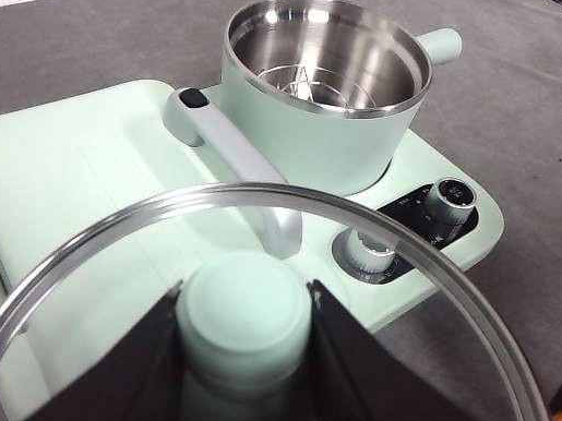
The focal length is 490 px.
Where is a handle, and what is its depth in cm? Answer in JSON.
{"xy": [441, 44], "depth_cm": 44.5}
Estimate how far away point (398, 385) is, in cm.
7.7
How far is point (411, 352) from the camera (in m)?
0.363
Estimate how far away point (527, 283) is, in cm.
42.2
